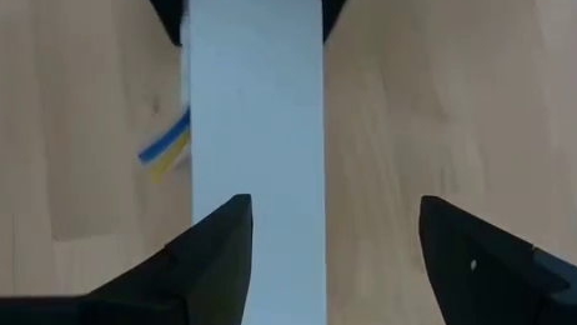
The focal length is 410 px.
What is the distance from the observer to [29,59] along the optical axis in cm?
20.8

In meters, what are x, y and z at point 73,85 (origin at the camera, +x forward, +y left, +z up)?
(0.207, 0.111, 0.040)

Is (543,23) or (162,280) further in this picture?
(543,23)

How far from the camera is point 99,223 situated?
20.4 cm

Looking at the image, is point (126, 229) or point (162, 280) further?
point (126, 229)

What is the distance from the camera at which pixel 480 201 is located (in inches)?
7.95

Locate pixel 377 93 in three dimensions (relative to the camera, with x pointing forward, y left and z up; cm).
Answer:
(20.5, -4.5, 3.5)

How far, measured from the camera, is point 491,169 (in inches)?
7.98

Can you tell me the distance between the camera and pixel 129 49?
0.208 m

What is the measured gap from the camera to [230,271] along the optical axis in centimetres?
8.2

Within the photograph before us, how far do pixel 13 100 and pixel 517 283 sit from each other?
234mm

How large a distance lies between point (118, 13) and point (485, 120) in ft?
0.647

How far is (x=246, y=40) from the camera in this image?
0.367 feet

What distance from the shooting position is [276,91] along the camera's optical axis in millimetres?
111

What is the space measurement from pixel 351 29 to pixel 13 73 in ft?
0.580

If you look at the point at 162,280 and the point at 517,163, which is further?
the point at 517,163

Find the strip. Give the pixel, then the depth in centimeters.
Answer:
[254, 63], 11.2 centimeters

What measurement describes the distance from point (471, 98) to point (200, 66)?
15.0 cm
